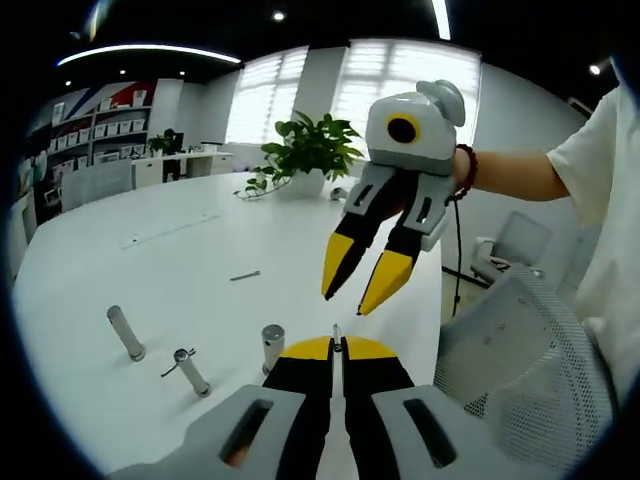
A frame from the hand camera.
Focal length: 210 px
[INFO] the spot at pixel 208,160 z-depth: 2730 millimetres
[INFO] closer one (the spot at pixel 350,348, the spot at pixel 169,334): The spot at pixel 350,348
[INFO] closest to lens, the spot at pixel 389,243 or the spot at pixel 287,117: The spot at pixel 389,243
